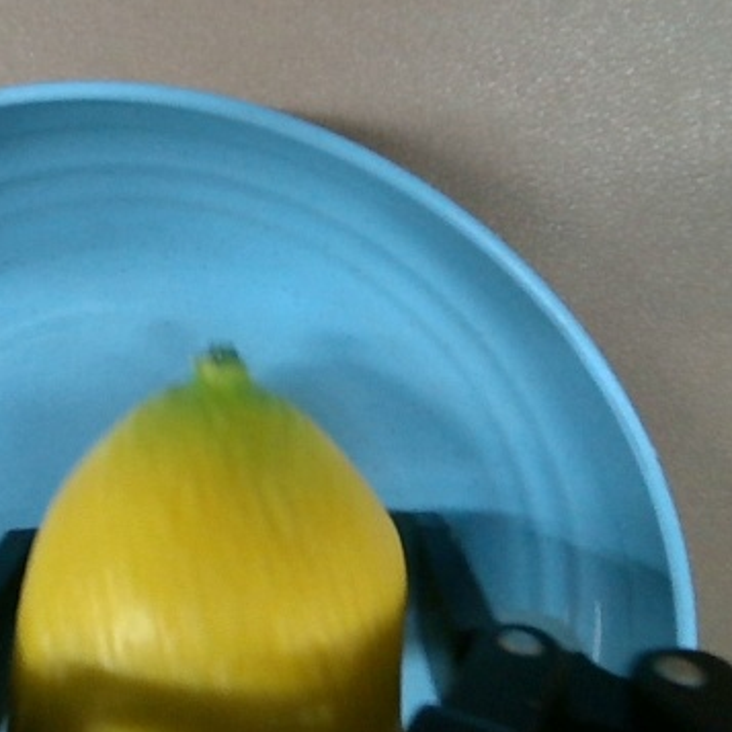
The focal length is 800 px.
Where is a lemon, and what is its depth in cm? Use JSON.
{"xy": [212, 597], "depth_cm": 9.9}
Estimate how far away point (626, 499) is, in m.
0.128
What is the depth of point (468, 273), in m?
0.130
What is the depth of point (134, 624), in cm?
9.8
